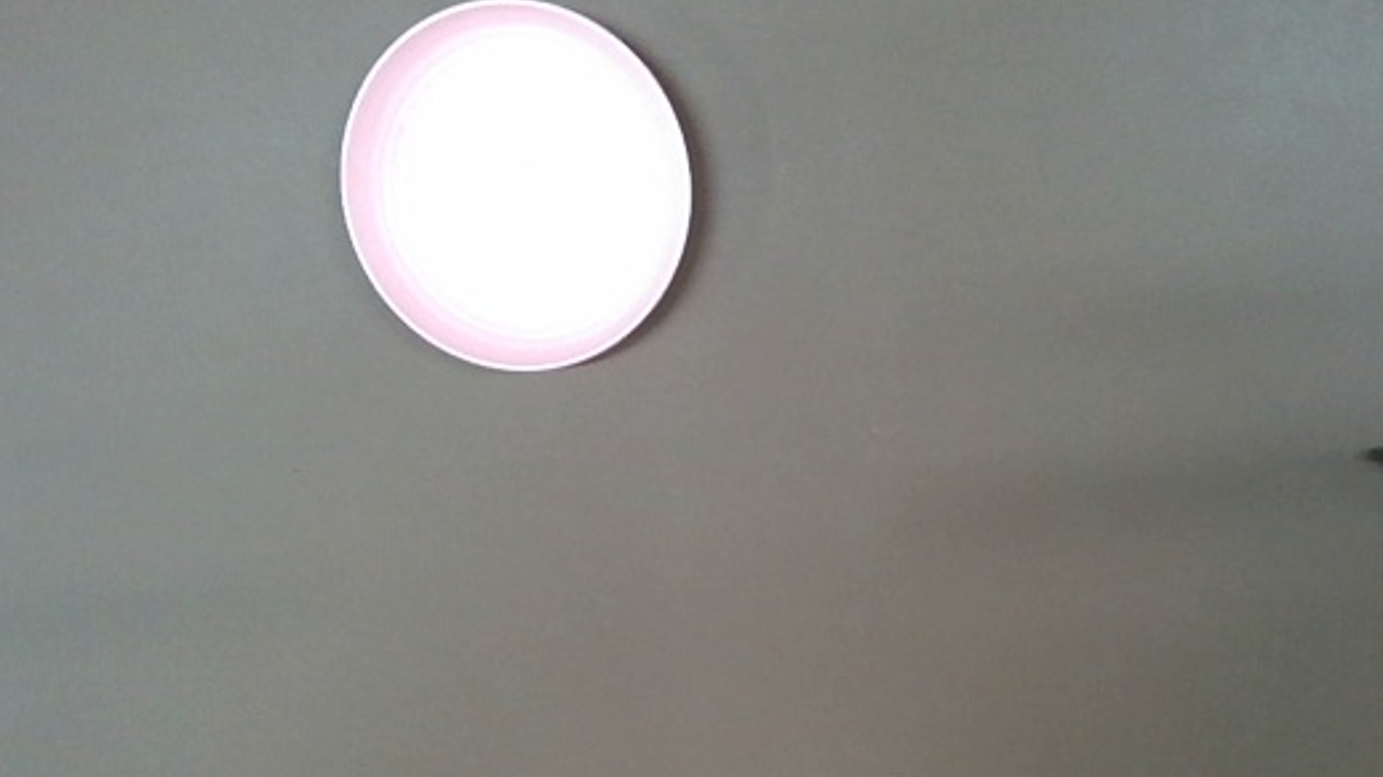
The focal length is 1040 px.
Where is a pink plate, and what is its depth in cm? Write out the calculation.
Position in the image: (513, 164)
Opposite edges: (516, 1), (516, 369)
Apparent span = 369 − 1 = 368 px
True span ≈ 19.6 cm
Depth = focal length × true span ÷ apparent span = 1040 × 19.6 ÷ 368 = 55.4 cm
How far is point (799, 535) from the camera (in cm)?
64.1
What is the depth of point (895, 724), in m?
0.67
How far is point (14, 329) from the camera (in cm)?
64.0
